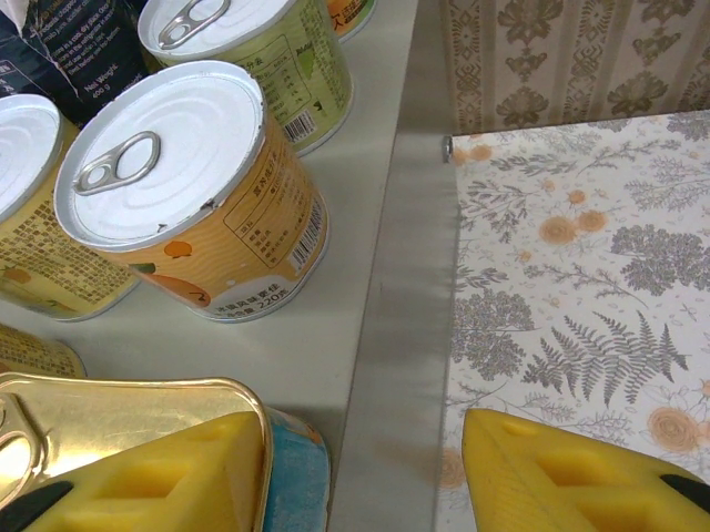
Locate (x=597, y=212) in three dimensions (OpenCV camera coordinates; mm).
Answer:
(292, -65, 524)

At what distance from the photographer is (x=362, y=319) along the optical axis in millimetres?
157

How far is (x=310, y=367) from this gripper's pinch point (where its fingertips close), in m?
0.063

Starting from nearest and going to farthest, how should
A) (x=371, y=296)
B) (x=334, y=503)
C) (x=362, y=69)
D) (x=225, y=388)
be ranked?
(x=225, y=388), (x=334, y=503), (x=371, y=296), (x=362, y=69)

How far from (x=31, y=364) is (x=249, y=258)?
0.092m

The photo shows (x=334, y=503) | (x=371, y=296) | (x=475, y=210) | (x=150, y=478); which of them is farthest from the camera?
(x=475, y=210)

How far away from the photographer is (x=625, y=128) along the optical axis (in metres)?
0.569

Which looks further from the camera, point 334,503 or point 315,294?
point 315,294

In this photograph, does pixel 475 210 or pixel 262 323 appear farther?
pixel 475 210

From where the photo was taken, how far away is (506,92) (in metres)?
0.581

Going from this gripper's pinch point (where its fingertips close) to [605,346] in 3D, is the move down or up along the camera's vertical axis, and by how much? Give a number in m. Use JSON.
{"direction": "down", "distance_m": 0.050}

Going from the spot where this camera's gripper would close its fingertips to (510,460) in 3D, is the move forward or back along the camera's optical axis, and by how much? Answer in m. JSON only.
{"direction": "back", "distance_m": 0.026}

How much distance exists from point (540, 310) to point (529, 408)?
0.109m

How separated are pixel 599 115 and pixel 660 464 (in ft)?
2.133

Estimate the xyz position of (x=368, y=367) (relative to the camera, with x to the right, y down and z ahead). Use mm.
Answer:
(4, 39, 166)

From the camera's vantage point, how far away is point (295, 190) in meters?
0.147

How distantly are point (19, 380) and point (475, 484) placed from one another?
122 mm

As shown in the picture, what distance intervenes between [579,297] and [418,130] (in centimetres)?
33.6

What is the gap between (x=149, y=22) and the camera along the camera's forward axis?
6.84 inches

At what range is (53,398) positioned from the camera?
0.372ft

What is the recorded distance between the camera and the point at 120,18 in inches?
7.19

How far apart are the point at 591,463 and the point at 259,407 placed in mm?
66

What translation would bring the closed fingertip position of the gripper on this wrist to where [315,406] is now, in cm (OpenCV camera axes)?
(-1.6, 1.2, 5.3)

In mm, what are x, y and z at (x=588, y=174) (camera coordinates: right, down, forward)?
(295, -117, 552)

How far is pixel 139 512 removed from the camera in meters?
0.057

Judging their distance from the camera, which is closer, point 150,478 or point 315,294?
point 150,478

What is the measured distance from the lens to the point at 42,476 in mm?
105
